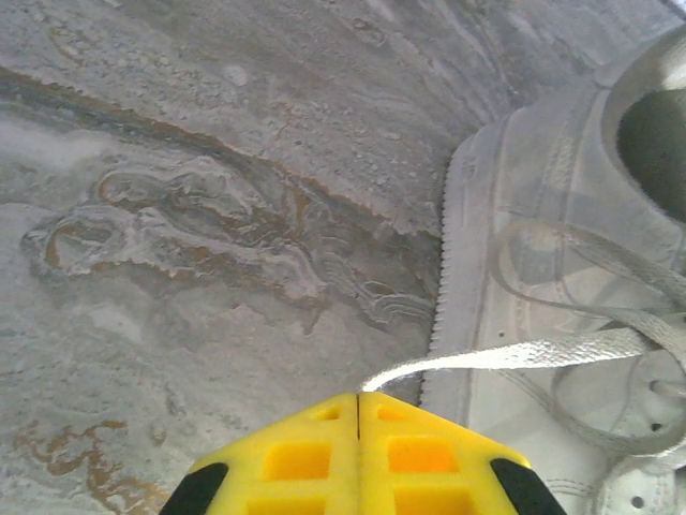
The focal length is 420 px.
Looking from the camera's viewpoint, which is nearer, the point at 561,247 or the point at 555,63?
the point at 561,247

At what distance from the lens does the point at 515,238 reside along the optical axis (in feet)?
0.561

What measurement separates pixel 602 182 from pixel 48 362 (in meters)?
0.194

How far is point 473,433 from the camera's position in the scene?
0.233 ft

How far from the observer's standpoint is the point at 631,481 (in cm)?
14.0

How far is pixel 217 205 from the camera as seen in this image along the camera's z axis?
0.164 metres

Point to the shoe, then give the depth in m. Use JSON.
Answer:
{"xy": [536, 215], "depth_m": 0.168}

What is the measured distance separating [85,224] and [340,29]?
0.165 metres

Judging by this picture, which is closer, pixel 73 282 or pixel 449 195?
pixel 73 282

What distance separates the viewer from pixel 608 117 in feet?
0.526

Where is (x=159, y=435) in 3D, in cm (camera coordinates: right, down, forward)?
(-6.1, 5.7, 13.4)

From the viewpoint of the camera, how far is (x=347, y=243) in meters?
0.191

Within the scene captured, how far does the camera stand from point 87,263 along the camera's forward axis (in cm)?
13.7

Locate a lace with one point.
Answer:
(536, 352)

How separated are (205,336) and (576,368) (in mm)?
134

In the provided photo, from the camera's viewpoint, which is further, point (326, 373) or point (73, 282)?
point (326, 373)

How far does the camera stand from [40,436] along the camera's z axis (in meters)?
0.119

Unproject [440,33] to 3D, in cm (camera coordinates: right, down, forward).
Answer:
(6.0, -14.6, 27.2)

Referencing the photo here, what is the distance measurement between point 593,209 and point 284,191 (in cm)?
12.1
